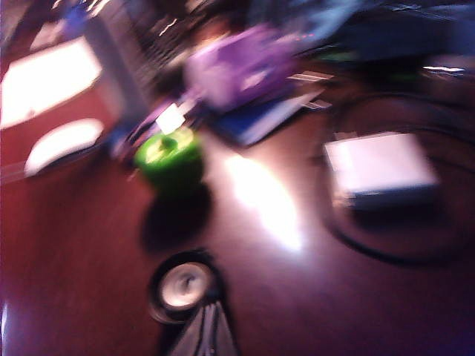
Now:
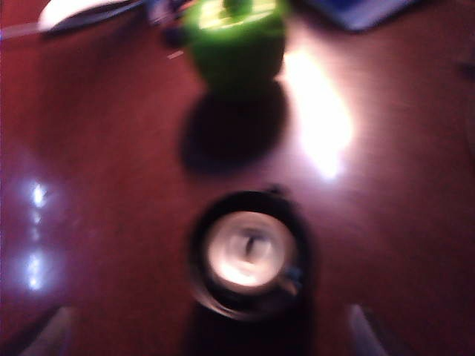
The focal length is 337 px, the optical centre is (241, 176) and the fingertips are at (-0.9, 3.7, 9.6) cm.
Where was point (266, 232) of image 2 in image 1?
[195, 273]
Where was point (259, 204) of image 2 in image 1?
[190, 258]
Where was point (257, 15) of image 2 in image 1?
[181, 149]
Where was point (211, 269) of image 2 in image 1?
[164, 302]
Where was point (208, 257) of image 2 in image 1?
[162, 296]
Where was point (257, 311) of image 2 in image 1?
[193, 318]
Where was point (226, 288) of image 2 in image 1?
[174, 310]
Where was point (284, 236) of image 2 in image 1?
[206, 273]
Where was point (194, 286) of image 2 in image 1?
[155, 314]
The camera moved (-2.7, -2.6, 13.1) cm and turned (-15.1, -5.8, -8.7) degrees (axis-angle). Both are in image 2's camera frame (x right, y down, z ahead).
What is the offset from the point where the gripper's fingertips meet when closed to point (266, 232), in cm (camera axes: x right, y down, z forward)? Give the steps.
Same point in image 1: (195, 273)
Lens distortion: small
Corrected for the turn = (195, 273) rotated by (15.1, 5.8, 8.7) degrees = (224, 176)
Disparity in y = 176 - 232 = -56 px
Pixels from centre = 176 - 176 = 0 px
Depth = (focal length * move down - pixels from centre * move ahead) / disparity = (337 * (-2.6) - 0 * 13.1) / (-56) = (-876.2 - 0) / (-56) = -876.2 / (-56) = 15.6 cm
Right of the camera = (x - centre x) * depth / focal length = (266 - 241) * 15.6 / 337 = 1.2 cm
Down from the camera = (y - centre y) * depth / focal length = (232 - 176) * 15.6 / 337 = 2.6 cm
Offset = (right, down, depth) - fingertips = (1.2, 2.6, 15.6) - (-0.9, 3.7, 9.6) = (2.1, -1.1, 6.0) cm
Between the fingers? no
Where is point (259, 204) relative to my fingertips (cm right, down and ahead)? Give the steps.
Same point in image 1: (190, 258)
Lens distortion: small
Corrected for the turn = (190, 258) rotated by (15.1, 5.8, 8.7) degrees = (221, 162)
Disparity in y = 162 - 204 = -42 px
Pixels from centre = 162 - 176 = -14 px
Depth = (focal length * move down - pixels from centre * move ahead) / disparity = (337 * (-2.6) - (-14) * 13.1) / (-42) = (-876.2 - (-183.4)) / (-42) = -692.8 / (-42) = 16.5 cm
Right of the camera = (x - centre x) * depth / focal length = (259 - 241) * 16.5 / 337 = 0.9 cm
Down from the camera = (y - centre y) * depth / focal length = (204 - 176) * 16.5 / 337 = 1.4 cm
Offset = (right, down, depth) - fingertips = (0.9, 1.4, 16.5) - (-0.9, 3.7, 9.6) = (1.8, -2.3, 6.9) cm
Between the fingers? no
